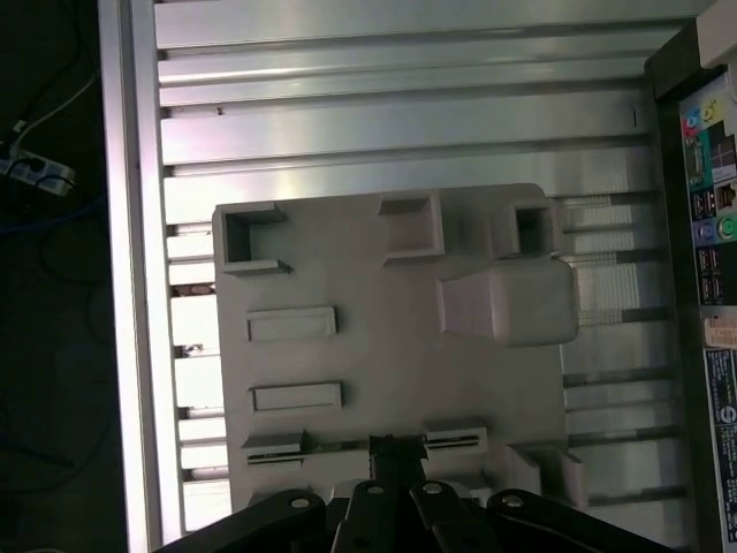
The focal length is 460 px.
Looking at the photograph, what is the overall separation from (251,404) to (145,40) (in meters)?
0.251

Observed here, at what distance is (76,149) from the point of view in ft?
3.677

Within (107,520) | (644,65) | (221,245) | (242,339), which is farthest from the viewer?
(107,520)

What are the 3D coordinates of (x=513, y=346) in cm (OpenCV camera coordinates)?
(5.1, 2.2, 15.8)

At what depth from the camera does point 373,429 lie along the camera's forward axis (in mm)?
289

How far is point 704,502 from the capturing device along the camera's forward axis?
28.3 cm

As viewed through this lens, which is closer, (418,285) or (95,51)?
(418,285)

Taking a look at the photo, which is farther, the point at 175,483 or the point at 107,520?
the point at 107,520

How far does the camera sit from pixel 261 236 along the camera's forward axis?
0.294 metres

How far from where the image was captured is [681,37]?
26.5cm

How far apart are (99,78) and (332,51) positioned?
1.112m

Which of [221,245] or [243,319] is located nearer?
[221,245]

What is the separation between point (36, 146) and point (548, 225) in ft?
4.244

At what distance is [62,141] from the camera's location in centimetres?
112.1

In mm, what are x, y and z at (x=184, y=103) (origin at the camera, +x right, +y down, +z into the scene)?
(-122, -121, 303)

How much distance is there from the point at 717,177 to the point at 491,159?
0.429ft

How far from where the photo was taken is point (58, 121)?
1.124 meters

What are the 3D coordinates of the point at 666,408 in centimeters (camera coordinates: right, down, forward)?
(20.0, 8.3, 30.1)

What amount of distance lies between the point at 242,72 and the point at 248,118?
32mm

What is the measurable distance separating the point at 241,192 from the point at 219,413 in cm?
14.5

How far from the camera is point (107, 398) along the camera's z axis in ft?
3.610

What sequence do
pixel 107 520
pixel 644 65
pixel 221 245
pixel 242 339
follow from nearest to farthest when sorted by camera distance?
1. pixel 221 245
2. pixel 242 339
3. pixel 644 65
4. pixel 107 520

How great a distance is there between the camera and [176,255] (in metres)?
0.298
